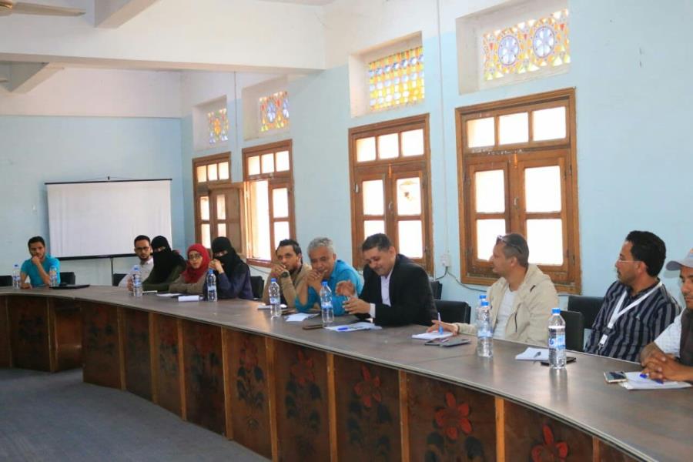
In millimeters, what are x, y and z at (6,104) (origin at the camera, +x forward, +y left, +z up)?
(10672, 4626, 1724)

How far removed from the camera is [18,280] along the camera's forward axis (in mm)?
7945

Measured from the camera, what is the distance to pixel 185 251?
1170 cm

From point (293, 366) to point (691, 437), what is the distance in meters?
2.42

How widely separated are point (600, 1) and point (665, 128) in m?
0.99

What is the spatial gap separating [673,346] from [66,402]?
463 cm

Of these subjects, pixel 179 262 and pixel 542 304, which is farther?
pixel 179 262

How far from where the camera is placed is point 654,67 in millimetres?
4863

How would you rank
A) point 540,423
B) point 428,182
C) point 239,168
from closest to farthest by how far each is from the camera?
point 540,423 < point 428,182 < point 239,168

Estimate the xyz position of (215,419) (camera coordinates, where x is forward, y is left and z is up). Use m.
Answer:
(4.97, 0.83, -1.19)

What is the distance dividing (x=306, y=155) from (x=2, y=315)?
3446 mm

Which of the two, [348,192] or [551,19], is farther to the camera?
[348,192]

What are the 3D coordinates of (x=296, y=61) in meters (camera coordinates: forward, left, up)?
(8.06, 0.51, 1.75)

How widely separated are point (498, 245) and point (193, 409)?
8.03 ft

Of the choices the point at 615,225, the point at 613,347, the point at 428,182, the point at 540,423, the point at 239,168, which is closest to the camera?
the point at 540,423

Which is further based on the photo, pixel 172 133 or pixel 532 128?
pixel 172 133

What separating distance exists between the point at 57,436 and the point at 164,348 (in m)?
0.94

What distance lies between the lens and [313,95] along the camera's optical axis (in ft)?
27.4

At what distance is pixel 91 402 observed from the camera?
597cm

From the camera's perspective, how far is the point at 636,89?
16.4ft

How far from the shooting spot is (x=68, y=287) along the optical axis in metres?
7.53

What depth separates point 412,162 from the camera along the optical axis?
6.98m

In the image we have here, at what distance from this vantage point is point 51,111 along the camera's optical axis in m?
11.0
